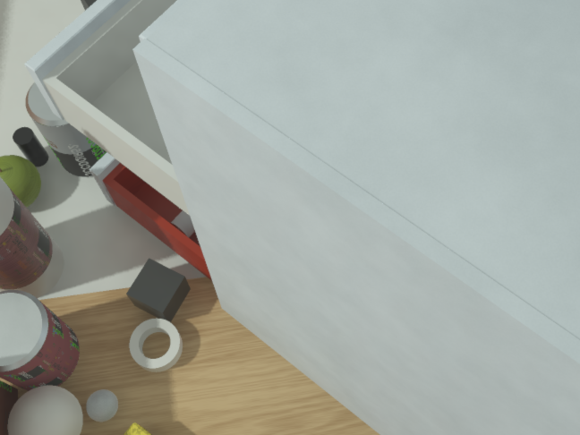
<question>Work out how far the ball at pixel (45, 422) is from the camera's viewpoint. In mm, please.</question>
<answer>around 647 mm</answer>
<question>Guess how far the can at pixel (21, 340) is from the lens. In mm, please.</question>
<answer>around 631 mm</answer>
<question>what is distance of the spot at pixel (106, 418) to the camera
In mm, please.</question>
<answer>around 693 mm</answer>
<question>From the camera's point of view, which is nearer: the spot at pixel (414, 401) or the spot at pixel (47, 296)?</question>
<answer>the spot at pixel (414, 401)</answer>
